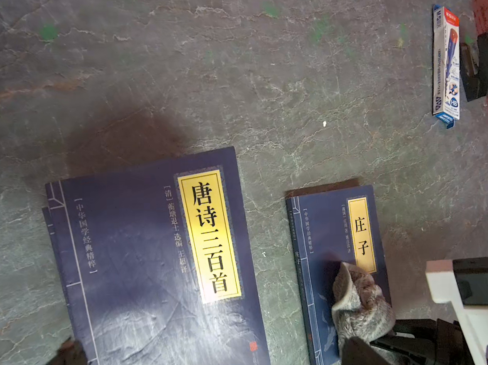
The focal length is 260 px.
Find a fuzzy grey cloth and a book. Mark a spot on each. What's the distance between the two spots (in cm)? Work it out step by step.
Fuzzy grey cloth: pixel (363, 315), depth ≈ 27.0 cm
Book: pixel (149, 233), depth ≈ 18.5 cm
Gap in the image plane ≈ 21.9 cm
Depth gap = 27.0 - 18.5 = 8.5 cm
Distance = √(gap in the image plane² + depth gap²) = √(21.9² + 8.5²) = 23.5 cm
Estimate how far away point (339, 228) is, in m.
0.32
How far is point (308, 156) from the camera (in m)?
0.32
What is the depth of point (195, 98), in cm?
26.8
